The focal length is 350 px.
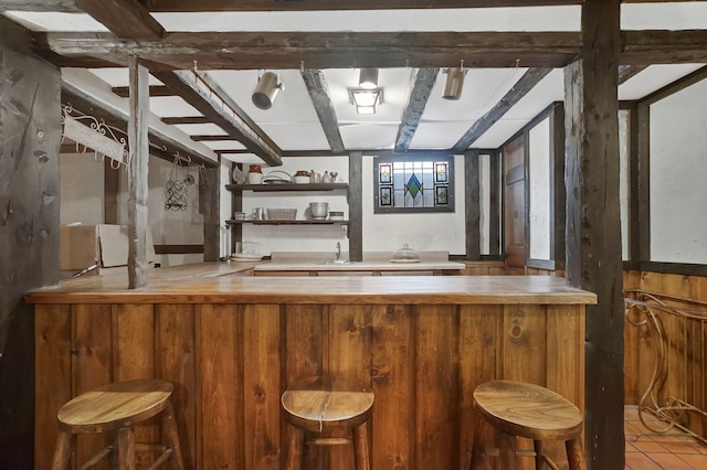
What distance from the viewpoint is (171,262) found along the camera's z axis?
454cm

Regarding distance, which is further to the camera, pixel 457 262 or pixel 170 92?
pixel 457 262

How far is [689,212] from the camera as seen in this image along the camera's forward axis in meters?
2.38

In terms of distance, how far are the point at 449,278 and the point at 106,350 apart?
5.40 feet

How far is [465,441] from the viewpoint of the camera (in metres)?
1.43

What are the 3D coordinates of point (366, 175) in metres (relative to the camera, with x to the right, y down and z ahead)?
(0.16, -0.76, 4.50)

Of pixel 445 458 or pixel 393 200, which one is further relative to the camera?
pixel 393 200

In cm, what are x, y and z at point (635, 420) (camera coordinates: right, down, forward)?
(200, 132, 247)

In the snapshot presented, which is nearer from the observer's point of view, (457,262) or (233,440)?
(233,440)

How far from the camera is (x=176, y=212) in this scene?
14.8 feet

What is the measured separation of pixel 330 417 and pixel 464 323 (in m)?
0.66

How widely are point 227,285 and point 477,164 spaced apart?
3582 mm

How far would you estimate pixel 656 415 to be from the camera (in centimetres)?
247

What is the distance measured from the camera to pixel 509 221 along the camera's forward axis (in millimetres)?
4016

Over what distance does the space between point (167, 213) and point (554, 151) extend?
4368 millimetres

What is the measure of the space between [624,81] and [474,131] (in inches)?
49.7

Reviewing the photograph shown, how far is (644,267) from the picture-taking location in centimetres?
272

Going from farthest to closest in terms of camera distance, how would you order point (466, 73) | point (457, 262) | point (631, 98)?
point (457, 262) → point (631, 98) → point (466, 73)

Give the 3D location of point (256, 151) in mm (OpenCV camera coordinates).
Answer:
(-1036, -894, 3748)

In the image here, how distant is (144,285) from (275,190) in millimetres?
2905

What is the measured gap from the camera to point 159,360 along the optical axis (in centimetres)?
146

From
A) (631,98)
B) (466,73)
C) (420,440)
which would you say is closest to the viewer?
(420,440)

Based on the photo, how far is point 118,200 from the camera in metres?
4.43
